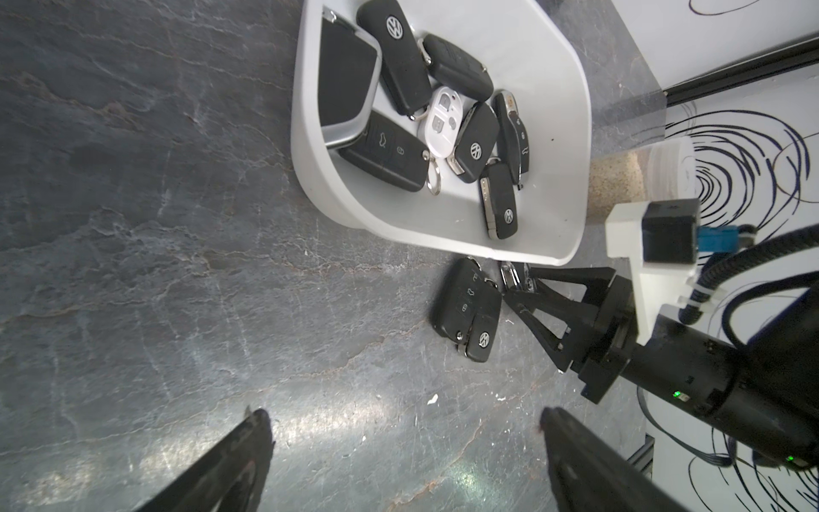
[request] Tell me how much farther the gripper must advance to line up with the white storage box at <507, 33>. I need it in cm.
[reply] Looks like 19.9 cm.
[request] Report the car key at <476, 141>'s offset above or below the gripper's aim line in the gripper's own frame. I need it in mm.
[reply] The gripper's vertical error to the car key at <476, 141>, expressed in its own frame, is 62 mm up.
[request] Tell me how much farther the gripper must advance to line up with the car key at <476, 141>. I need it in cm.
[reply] Looks like 18.9 cm.
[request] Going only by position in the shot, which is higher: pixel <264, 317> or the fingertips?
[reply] Pixel <264, 317> is higher in the shot.
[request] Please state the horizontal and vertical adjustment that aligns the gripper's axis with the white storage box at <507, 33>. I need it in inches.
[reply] The gripper should go 3.0 in right and 5.2 in up.
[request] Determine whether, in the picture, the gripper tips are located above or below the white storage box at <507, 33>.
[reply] In the picture, the gripper tips are below the white storage box at <507, 33>.
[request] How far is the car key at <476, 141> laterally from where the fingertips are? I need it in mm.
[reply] Probably 58 mm right.
